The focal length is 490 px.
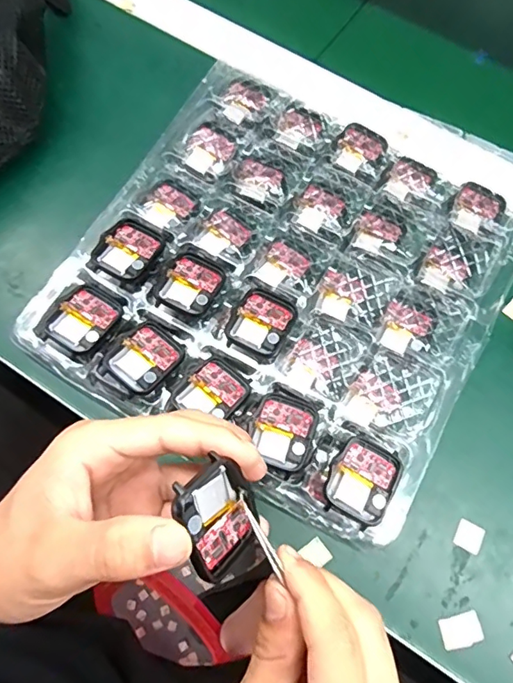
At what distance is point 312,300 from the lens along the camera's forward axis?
33.3cm

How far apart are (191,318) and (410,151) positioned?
21.3 centimetres

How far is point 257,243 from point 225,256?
24mm

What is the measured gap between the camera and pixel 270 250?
347mm

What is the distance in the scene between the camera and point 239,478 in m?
0.222

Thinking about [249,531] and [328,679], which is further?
[249,531]

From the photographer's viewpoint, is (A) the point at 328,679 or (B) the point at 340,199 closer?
(A) the point at 328,679

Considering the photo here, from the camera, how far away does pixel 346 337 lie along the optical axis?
1.058ft

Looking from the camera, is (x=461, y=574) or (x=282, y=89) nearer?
(x=461, y=574)

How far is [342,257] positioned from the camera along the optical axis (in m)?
0.342

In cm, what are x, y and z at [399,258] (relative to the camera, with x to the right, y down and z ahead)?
(10.1, -5.9, 34.1)

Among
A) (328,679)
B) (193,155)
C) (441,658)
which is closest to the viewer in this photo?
(328,679)

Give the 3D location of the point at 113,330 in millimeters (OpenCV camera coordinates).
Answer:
(-92, -7, 319)

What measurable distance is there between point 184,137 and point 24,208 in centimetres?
13.4

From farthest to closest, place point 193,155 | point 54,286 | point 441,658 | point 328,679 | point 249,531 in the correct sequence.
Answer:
point 193,155
point 54,286
point 441,658
point 249,531
point 328,679

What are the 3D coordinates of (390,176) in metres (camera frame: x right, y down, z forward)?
(0.101, -0.124, 0.364)

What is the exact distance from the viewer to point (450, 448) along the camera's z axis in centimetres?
31.6

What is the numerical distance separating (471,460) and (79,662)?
1.125ft

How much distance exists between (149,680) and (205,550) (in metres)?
0.297

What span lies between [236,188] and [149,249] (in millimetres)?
81

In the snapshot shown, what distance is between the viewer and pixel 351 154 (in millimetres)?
373

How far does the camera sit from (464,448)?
1.036 ft

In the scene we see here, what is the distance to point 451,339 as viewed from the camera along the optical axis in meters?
0.317
